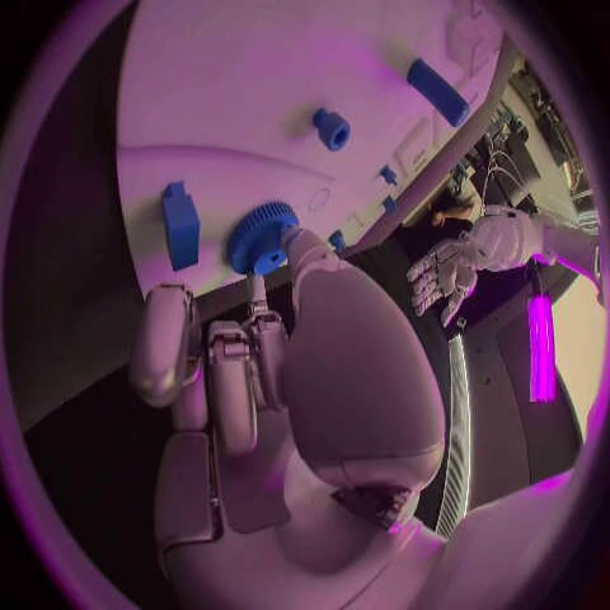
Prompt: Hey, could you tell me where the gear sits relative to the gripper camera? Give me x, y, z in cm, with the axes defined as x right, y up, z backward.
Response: (-2.7, 3.6, -11.3)

